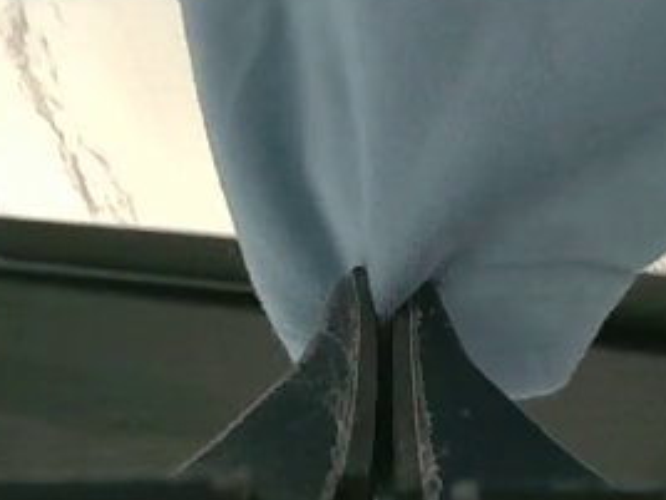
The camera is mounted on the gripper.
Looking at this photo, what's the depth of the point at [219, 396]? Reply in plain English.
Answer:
Roughly 398 millimeters from the viewpoint.
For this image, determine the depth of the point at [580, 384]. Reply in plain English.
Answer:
About 325 millimeters.
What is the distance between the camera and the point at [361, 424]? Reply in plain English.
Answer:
Somewhere near 91 millimeters.
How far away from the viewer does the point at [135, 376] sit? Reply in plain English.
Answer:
Maybe 417 millimeters.
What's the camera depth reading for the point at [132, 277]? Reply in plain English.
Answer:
404 millimeters from the camera.
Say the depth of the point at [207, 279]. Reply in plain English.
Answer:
Somewhere near 388 millimeters.
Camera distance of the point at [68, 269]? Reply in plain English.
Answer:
Maybe 420 millimeters.
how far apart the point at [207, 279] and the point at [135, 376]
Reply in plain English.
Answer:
About 60 millimeters.
